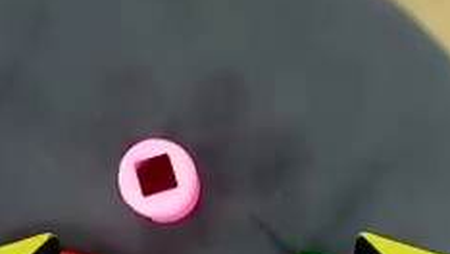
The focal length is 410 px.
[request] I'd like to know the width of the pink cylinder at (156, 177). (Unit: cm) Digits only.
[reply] 3.6
